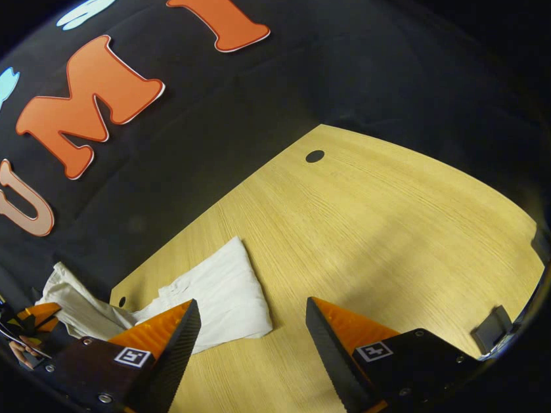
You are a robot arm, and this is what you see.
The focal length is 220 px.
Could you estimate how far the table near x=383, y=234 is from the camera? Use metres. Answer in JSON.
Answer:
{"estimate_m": 0.308}
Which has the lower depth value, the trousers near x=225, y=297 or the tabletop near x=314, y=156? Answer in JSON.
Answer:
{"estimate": "trousers"}
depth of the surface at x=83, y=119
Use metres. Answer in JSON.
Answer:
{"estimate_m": 0.286}
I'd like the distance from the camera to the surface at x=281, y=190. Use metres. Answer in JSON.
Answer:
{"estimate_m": 0.529}
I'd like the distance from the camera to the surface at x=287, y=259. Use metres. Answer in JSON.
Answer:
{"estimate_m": 0.373}
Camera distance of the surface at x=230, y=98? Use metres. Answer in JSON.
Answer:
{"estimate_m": 0.461}
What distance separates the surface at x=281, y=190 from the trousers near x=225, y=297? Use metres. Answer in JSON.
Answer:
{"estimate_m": 0.317}
